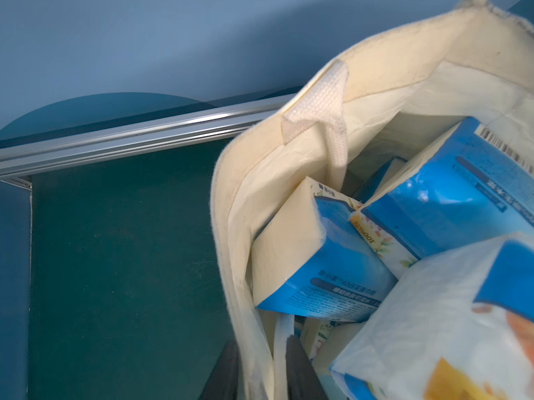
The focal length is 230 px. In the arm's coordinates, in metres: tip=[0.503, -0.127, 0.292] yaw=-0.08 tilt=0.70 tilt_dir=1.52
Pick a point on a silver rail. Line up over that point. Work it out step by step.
Silver rail: at (114, 135)
Spot straight below the gripper: (265, 279)
Gap right in the image ≈ -0.233 m
Gap up in the image ≈ 0.205 m
Image right, in the arm's axes = (cos(yaw), sin(yaw)) = (cos(-0.08), sin(-0.08)) = (0.997, -0.080)
Image up, in the arm's axes = (-sin(yaw), cos(yaw)) = (0.080, 0.997)
Move = gap right × image right + gap up × image up = -0.233 × (0.997, -0.080) + 0.205 × (0.080, 0.997) = (-0.216, 0.223) m
Goal = tip + move = (0.503, -0.127) + (-0.216, 0.223) = (0.287, 0.096) m
Length of the move = √((-0.216)² + 0.223²) = 0.310 m
Lined up already (within 0.02 m)? 0.310 ≥ 0.02, so no
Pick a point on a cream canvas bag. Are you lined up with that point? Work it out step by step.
Cream canvas bag: at (398, 79)
Spot straight below the gripper: (265, 279)
Gap right in the image ≈ 0.078 m
Gap up in the image ≈ 0.119 m
Image right, in the arm's axes = (cos(yaw), sin(yaw)) = (cos(-0.08), sin(-0.08)) = (0.997, -0.080)
Image up, in the arm's axes = (-sin(yaw), cos(yaw)) = (0.080, 0.997)
Move = gap right × image right + gap up × image up = 0.078 × (0.997, -0.080) + 0.119 × (0.080, 0.997) = (0.087, 0.112) m
Goal = tip + move = (0.503, -0.127) + (0.087, 0.112) = (0.590, -0.015) m
Length of the move = √(0.087² + 0.112²) = 0.142 m
Lined up (within 0.02 m)? 0.142 ≥ 0.02, so no
